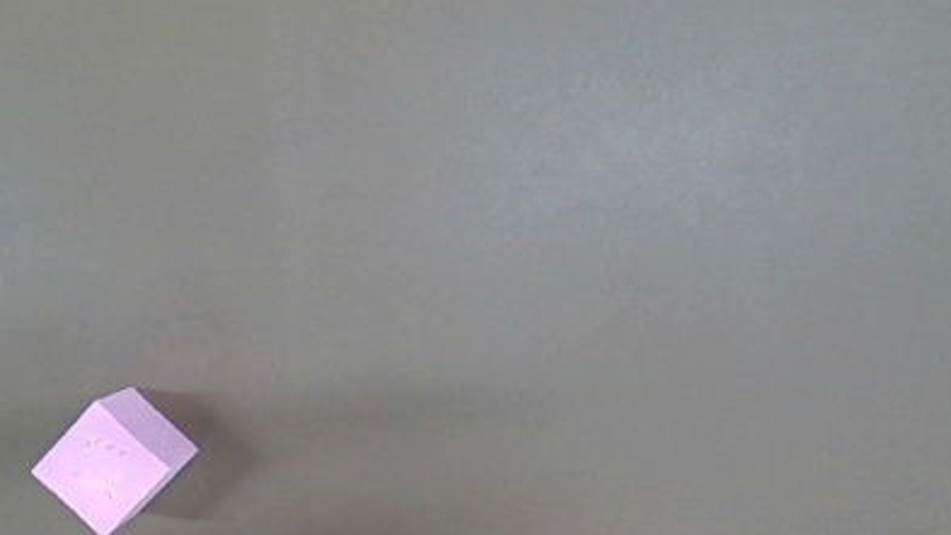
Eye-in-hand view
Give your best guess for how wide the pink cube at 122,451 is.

0.077 m

